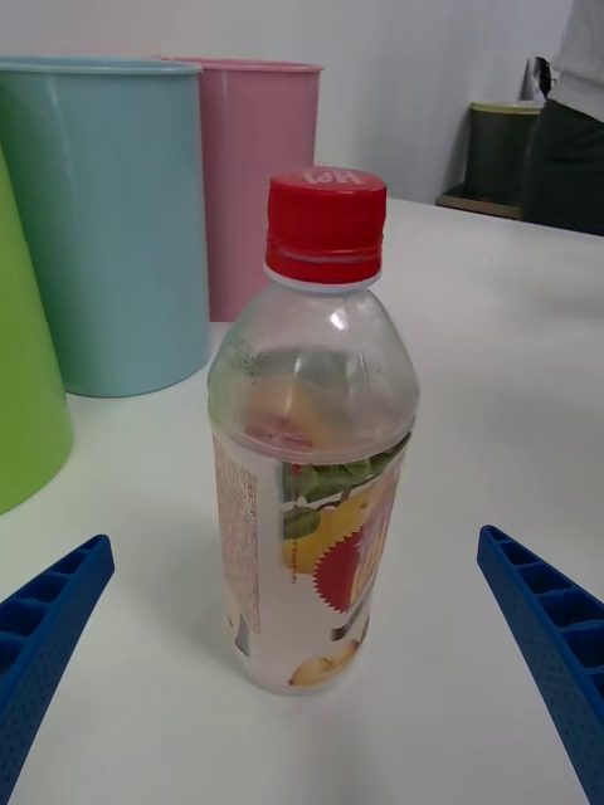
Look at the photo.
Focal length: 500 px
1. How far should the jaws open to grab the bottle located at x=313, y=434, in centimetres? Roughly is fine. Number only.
6
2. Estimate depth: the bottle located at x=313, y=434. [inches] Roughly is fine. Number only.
5
